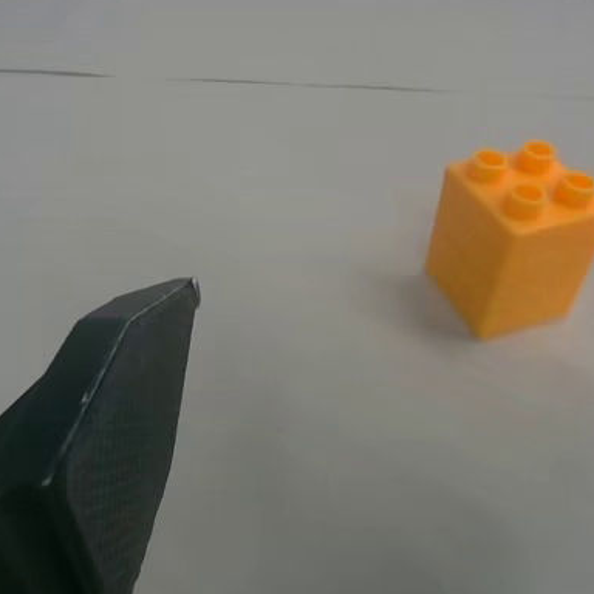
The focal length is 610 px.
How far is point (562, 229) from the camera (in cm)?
13.9
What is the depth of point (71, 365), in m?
0.066
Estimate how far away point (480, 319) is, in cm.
15.2
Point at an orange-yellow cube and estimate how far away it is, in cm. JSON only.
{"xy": [520, 238], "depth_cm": 13.6}
